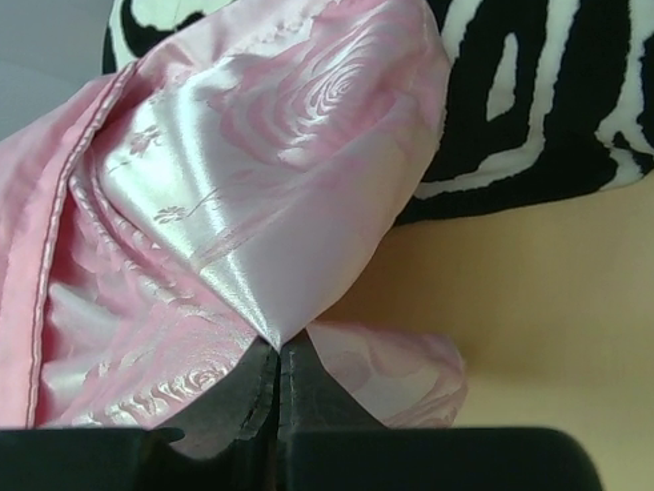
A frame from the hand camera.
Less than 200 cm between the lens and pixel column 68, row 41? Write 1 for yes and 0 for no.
1
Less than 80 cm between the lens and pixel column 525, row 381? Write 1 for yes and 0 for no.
1
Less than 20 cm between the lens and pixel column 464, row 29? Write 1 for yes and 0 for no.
0
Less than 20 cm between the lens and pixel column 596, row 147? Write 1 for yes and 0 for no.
0
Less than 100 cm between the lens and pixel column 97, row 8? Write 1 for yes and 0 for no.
1
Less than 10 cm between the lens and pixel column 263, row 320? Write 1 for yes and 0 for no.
0
